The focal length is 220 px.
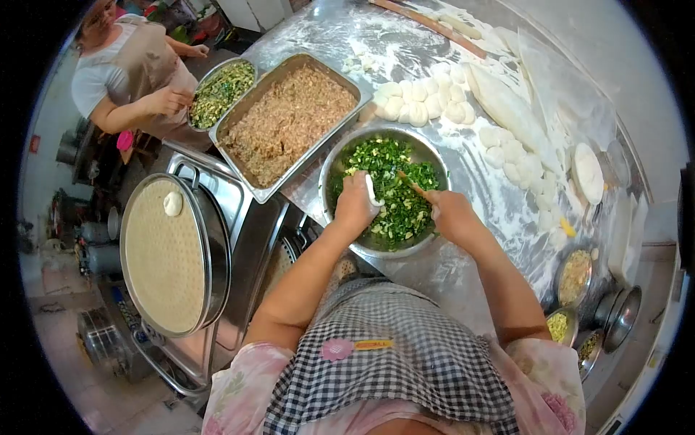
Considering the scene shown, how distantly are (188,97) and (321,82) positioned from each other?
1.268 ft

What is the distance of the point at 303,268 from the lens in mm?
322

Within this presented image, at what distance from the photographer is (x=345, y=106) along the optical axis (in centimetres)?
44.3

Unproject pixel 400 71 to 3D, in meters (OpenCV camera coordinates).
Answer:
(0.121, -0.405, 0.506)

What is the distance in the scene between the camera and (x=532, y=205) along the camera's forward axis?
1.538ft

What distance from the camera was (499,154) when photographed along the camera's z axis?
0.462 m

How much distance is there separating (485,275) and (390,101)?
0.424 metres

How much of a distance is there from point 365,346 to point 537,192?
23.13 inches

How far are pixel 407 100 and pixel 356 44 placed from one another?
26.8 centimetres

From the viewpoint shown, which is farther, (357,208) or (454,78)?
(454,78)

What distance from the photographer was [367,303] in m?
0.355

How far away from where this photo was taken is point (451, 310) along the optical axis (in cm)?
46.7

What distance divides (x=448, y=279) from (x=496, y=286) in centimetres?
22.1

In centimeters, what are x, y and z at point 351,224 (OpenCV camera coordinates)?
(-0.8, 1.0, 37.6)

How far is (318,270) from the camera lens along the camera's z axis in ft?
1.065

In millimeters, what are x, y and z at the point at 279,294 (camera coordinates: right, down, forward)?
(-111, 108, 294)

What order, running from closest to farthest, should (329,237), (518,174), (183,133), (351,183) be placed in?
(329,237) → (351,183) → (518,174) → (183,133)

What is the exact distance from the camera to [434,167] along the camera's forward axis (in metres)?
0.443

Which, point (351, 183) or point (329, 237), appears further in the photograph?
point (351, 183)

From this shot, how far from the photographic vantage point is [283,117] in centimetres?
45.4

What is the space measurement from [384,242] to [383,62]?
490mm

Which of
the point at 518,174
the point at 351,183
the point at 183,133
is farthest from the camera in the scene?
the point at 183,133
